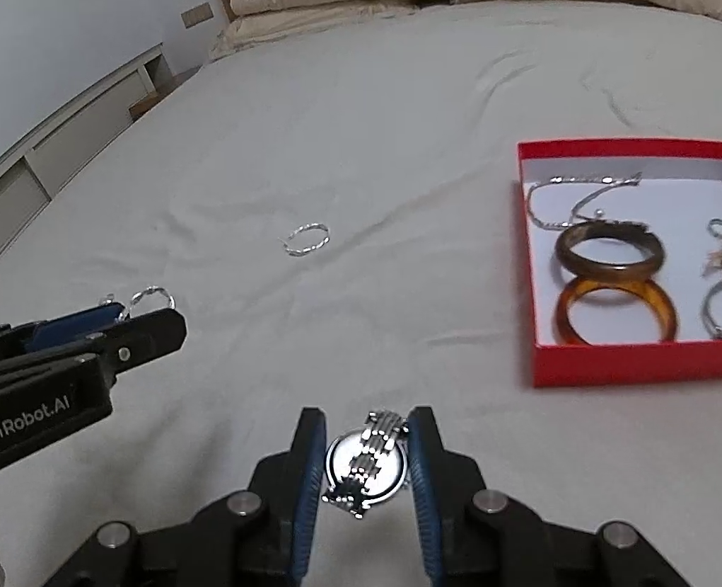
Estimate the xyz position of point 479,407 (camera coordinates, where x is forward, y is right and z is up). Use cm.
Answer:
(21.6, 6.2, -5.9)

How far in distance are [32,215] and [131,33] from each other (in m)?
0.968

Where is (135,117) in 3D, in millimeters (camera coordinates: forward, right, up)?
(1662, -1019, 798)

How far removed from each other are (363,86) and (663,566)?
2.248 feet

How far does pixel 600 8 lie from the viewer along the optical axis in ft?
2.643

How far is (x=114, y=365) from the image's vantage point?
5.49 inches

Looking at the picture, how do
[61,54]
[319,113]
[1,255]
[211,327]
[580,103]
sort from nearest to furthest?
1. [211,327]
2. [580,103]
3. [319,113]
4. [1,255]
5. [61,54]

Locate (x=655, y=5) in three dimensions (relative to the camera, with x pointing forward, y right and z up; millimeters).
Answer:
(786, 802, 801)

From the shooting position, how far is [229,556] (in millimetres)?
63

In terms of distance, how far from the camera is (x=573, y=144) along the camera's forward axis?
0.304 meters

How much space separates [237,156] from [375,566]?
51.4 centimetres

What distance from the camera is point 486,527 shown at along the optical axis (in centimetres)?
7.0

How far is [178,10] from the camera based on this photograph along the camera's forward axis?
1.599 meters

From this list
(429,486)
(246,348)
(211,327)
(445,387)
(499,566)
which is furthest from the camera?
(211,327)

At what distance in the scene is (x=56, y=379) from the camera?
0.094 m

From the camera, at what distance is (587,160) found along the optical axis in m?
0.308

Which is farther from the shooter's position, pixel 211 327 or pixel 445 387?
pixel 211 327

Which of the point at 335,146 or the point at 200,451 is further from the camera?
the point at 335,146

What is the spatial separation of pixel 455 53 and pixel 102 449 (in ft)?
2.457

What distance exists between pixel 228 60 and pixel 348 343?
1.325 metres

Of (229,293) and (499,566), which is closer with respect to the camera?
(499,566)

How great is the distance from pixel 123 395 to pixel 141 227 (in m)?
0.266

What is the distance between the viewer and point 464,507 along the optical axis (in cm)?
7.7
